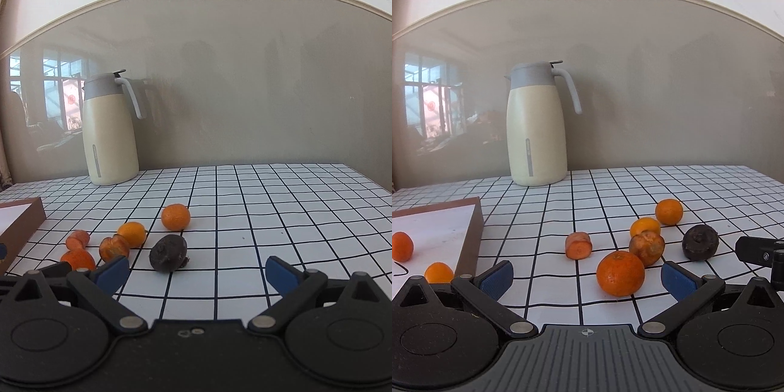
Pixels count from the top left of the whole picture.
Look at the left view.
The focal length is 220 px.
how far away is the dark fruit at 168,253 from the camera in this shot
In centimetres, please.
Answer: I'd say 21.7 centimetres.
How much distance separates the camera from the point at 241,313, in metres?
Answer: Looks like 0.168 metres.
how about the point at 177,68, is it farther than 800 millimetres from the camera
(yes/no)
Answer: No.
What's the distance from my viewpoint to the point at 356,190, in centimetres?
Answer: 37.4 centimetres, roughly.
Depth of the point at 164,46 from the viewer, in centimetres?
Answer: About 50.9 centimetres from the camera.
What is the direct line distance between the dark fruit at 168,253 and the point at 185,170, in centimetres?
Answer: ~37.5 centimetres
